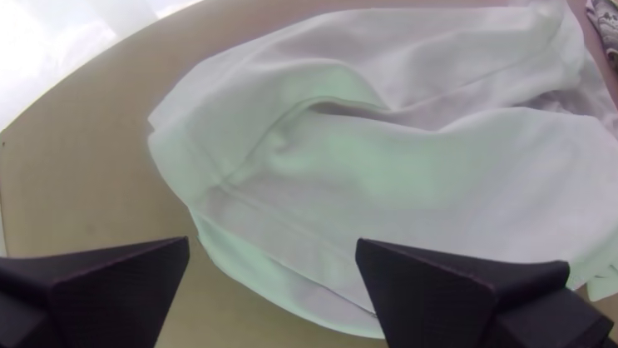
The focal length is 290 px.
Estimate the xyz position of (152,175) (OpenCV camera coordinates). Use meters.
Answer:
(-0.126, 0.001, 0.208)

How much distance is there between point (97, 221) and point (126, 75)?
0.474 feet

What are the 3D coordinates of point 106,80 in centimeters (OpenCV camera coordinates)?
(-20.2, -9.7, 22.7)

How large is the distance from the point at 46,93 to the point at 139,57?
0.15 m

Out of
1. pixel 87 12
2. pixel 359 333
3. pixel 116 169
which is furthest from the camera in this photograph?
pixel 87 12

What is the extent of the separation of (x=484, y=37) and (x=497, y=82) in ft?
0.16

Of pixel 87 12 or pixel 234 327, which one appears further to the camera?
pixel 87 12

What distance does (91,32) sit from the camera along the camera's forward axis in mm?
385

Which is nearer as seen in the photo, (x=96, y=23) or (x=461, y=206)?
(x=461, y=206)

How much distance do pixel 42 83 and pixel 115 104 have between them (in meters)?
0.45

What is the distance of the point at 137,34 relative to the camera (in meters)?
0.24

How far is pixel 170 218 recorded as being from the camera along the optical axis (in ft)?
0.66

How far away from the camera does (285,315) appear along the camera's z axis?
7.41 inches

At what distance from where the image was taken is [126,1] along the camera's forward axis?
37.4cm

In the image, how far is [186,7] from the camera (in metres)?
0.24

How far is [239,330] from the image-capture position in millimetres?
186

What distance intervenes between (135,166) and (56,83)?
0.18 meters

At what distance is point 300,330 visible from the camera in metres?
0.19

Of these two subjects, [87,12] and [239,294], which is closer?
[239,294]

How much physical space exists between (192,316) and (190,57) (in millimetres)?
222

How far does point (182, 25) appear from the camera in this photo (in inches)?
9.37

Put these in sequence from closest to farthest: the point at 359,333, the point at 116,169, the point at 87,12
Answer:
the point at 359,333
the point at 116,169
the point at 87,12

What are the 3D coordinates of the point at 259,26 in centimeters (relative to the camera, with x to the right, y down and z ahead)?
(-4.2, -13.5, 23.5)
